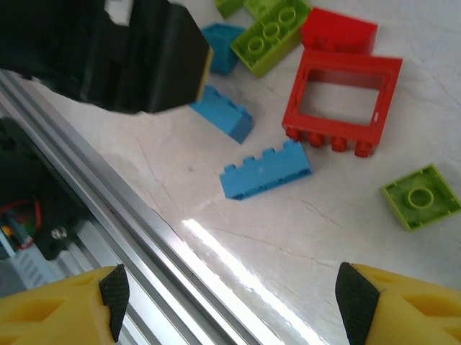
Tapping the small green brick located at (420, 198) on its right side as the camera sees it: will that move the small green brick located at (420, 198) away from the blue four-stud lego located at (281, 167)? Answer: no
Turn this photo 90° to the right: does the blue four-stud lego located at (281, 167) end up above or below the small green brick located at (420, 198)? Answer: above
